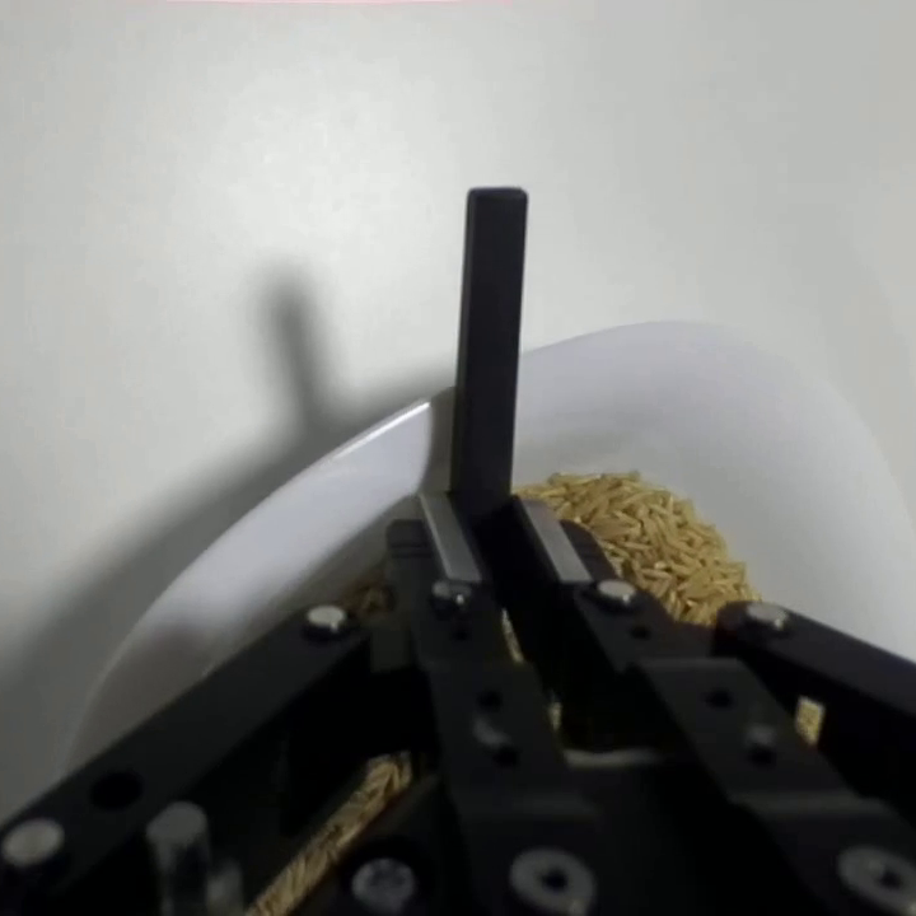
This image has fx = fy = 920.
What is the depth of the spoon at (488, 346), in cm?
15.5
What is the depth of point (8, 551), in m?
0.184
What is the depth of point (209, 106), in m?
0.190
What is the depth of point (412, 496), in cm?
17.0
